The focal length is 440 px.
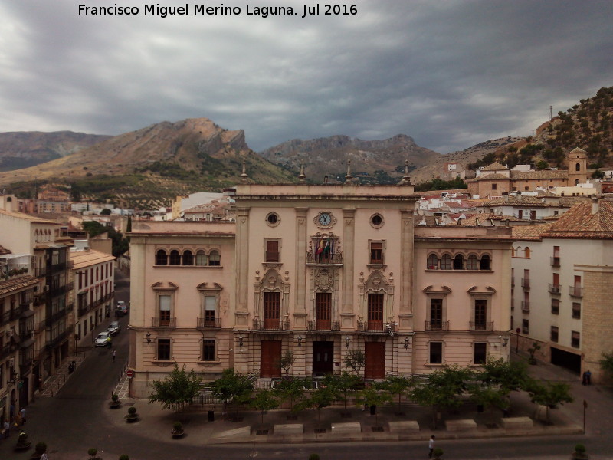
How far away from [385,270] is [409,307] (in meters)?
3.40

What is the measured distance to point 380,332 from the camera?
111ft

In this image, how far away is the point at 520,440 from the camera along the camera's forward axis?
28281 mm

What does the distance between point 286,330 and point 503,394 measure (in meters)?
15.6

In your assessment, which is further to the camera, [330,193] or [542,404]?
[330,193]

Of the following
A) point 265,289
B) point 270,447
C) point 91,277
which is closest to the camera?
point 270,447

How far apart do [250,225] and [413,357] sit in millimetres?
16629

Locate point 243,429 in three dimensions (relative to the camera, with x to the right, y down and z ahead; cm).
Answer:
(-415, 1312, 2906)

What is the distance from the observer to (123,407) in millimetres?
33531

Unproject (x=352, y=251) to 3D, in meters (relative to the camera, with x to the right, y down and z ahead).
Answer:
(3.64, 1.71, 34.72)

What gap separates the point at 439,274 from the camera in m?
35.5

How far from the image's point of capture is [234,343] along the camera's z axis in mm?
34906

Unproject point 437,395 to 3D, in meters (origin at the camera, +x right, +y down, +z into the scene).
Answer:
(8.54, 10.78, 28.73)

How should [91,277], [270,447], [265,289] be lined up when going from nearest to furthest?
1. [270,447]
2. [265,289]
3. [91,277]

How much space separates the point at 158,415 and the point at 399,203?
2399 cm

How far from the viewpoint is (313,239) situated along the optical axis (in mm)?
34688

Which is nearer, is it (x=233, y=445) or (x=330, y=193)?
(x=233, y=445)

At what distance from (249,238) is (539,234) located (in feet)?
95.4

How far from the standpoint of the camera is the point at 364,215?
3497 centimetres

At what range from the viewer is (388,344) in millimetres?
34469

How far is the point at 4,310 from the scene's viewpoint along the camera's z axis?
31.2 meters

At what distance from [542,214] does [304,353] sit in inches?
2075

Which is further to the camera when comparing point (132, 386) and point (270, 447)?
point (132, 386)
